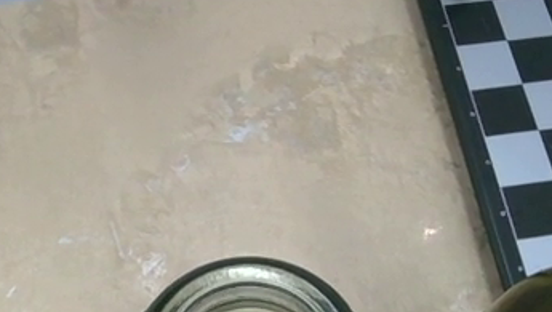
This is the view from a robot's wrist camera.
**Question:** What's the distance to the spot at pixel x=64, y=119 from the camera position?
[A] 280 mm [B] 466 mm
**Answer:** [B]

**Question:** Tell me if the spot at pixel x=413, y=133 is beyond 820 mm from the camera.
[A] No [B] Yes
**Answer:** [A]

**Question:** Could you check which is nearer to the camera, the spot at pixel x=96, y=13 or the spot at pixel x=29, y=309?
[A] the spot at pixel x=29, y=309 [B] the spot at pixel x=96, y=13
**Answer:** [A]

**Question:** Estimate how far from the lens the spot at pixel x=268, y=148 is.
[A] 2100 mm [B] 459 mm [C] 982 mm
**Answer:** [B]

**Question:** What's the distance between the spot at pixel x=64, y=119 and the spot at pixel x=232, y=50?
[A] 71 mm [B] 125 mm
**Answer:** [B]

**Question:** Depth of the spot at pixel x=343, y=192 from the viewer?
[A] 444 mm [B] 730 mm [C] 1199 mm
**Answer:** [A]

**Question:** Does the gap between the lens and the spot at pixel x=232, y=50 exceed 200 mm?
[A] No [B] Yes
**Answer:** [B]

**Question:** Roughly how far is the spot at pixel x=29, y=309 from the spot at pixel x=343, y=192 in the actual scene?
[A] 144 mm [B] 205 mm
**Answer:** [B]

